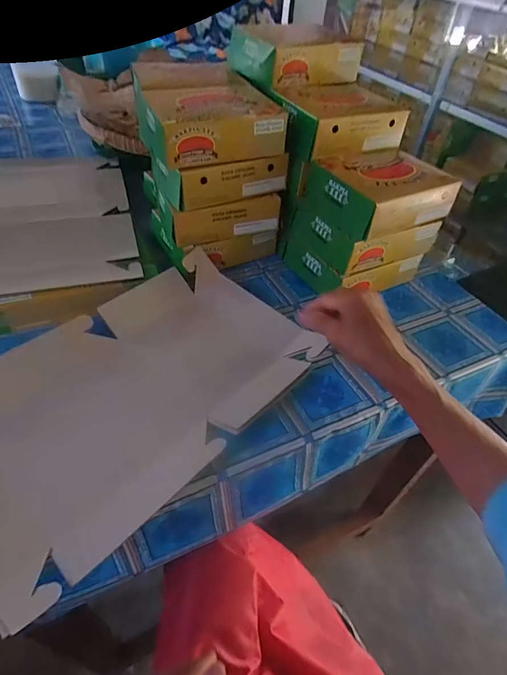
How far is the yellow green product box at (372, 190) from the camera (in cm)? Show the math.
Opposite edges: (309, 204), (461, 183)
Real size ≈ 20.7 cm
Size in pixels = √((461 − 309)² + (204 − 183)²) = 153 px
Focal length ≈ 400 px
Depth = focal length × real size / size in pixels = 400 × 20.7 / 153 = 54.1 cm
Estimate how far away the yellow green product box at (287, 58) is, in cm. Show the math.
Opposite edges: (226, 58), (361, 58)
Real size ≈ 20.6 cm
Size in pixels = 361 − 226 = 135 px
Depth = focal length × real size / size in pixels = 400 × 20.6 / 135 = 61.0 cm
